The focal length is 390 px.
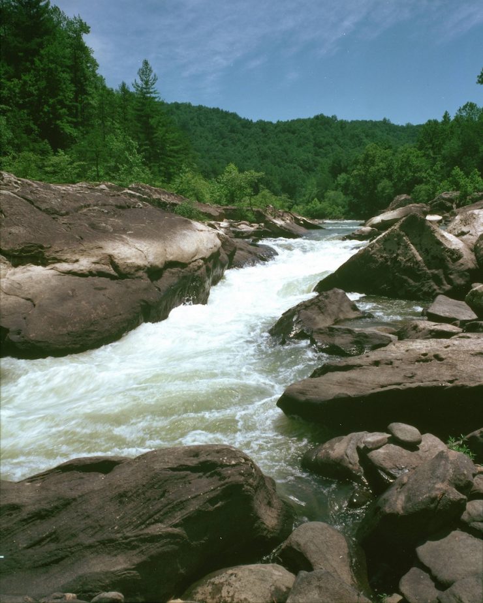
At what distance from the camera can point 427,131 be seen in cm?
7244

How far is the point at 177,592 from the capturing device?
103 inches

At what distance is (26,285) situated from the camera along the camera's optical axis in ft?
24.5

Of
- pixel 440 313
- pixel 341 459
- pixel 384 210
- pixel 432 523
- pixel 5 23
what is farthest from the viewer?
pixel 384 210

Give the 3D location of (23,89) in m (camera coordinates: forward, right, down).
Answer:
(24.05, -13.59, -13.25)

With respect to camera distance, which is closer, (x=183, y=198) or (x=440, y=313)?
(x=440, y=313)

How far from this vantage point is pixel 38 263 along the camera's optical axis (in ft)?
26.3

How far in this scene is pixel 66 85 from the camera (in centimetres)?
2534

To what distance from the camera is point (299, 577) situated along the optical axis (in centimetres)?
241

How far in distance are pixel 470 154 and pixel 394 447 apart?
187ft

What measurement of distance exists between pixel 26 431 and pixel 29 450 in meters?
0.54

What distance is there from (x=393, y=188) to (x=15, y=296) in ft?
191

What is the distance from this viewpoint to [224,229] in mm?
21594

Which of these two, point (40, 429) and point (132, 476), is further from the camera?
point (40, 429)

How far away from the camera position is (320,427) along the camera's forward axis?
4773 millimetres

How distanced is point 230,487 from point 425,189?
47963mm

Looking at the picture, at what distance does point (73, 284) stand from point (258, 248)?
35.1 ft

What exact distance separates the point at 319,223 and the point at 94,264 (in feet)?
122

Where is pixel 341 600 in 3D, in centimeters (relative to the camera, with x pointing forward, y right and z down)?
(224, 58, 174)

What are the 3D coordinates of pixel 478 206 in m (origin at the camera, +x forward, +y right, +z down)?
(18.30, 11.24, -4.50)

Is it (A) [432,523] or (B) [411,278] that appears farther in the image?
(B) [411,278]

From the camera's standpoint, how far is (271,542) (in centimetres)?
301

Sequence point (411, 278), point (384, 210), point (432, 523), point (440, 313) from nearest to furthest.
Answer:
point (432, 523), point (440, 313), point (411, 278), point (384, 210)
